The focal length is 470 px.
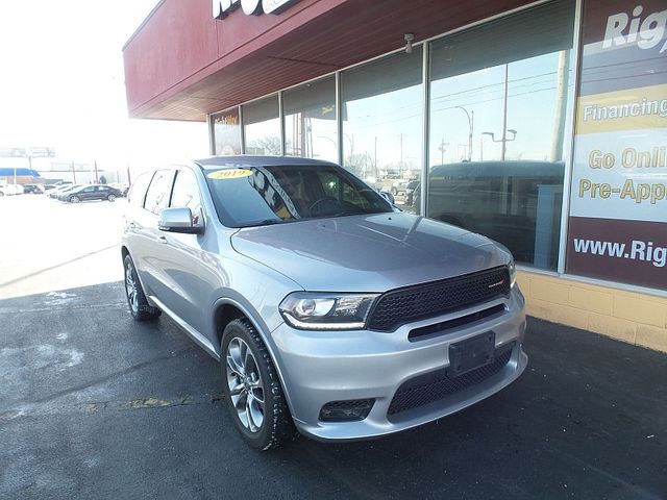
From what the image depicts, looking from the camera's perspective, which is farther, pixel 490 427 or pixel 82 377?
pixel 82 377

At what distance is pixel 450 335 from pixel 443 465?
0.81 meters

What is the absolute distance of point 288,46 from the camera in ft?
21.0

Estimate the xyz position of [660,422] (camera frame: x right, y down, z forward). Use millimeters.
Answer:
(2144, 1132, 3098)

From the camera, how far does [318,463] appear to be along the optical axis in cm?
276

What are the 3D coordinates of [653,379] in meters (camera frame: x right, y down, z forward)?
(2.51, 1.02, 3.70)

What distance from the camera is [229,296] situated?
9.46 feet

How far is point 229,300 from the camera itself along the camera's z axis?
2885 millimetres

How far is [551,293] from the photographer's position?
197 inches

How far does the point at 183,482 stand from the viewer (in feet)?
8.59

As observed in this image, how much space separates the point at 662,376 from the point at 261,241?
3.33 meters

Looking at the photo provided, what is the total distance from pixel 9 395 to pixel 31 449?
1.03 metres

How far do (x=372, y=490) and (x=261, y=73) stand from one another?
718 centimetres

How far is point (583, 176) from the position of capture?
4762 millimetres

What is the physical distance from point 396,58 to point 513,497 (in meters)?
6.26

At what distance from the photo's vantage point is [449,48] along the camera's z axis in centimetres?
629

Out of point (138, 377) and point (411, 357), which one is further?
point (138, 377)

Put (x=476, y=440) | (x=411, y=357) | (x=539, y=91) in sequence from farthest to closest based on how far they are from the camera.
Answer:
1. (x=539, y=91)
2. (x=476, y=440)
3. (x=411, y=357)

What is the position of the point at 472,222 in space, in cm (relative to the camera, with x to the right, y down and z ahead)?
(185, -37, 629)

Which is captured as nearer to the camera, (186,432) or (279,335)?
(279,335)

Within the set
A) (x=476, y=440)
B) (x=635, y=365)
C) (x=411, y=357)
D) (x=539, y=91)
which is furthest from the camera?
(x=539, y=91)

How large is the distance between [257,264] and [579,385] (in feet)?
8.73

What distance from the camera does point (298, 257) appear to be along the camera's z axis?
265cm
